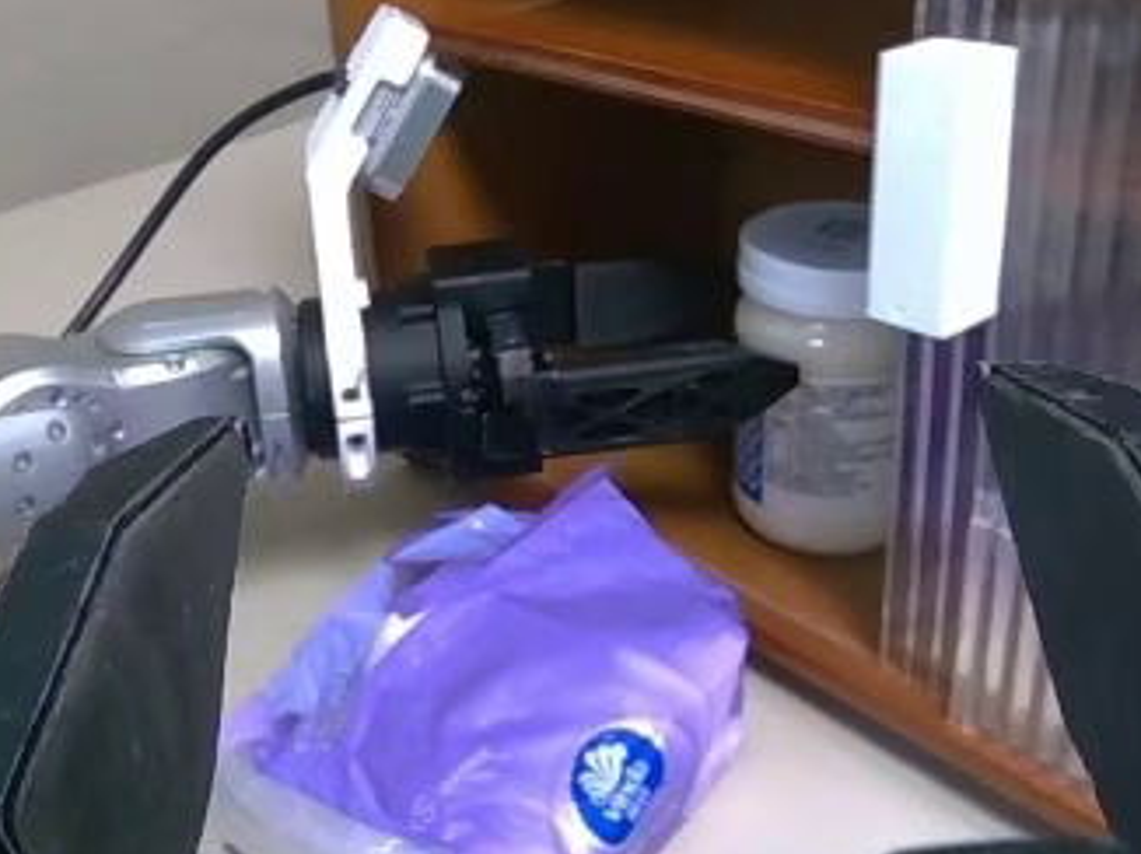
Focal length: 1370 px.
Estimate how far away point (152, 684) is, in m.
0.085
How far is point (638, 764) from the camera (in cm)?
30.4
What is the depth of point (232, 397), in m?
0.371
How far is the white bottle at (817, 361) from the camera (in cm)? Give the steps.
True size ≈ 9.8 cm
Edge pixels: (814, 551), (821, 204)
Size in the image = √((821 − 814)² + (551 − 204)²) = 347 px
Distance from the camera = focal length × true size ÷ size in the image = 1370 × 9.8 ÷ 347 = 38.7 cm
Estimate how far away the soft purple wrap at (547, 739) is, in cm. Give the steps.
True size ≈ 8.8 cm
Edge pixels: (374, 572), (656, 844)
Size in the image = √((656 − 374)² + (844 − 572)²) = 392 px
Distance from the camera = focal length × true size ÷ size in the image = 1370 × 8.8 ÷ 392 = 30.8 cm
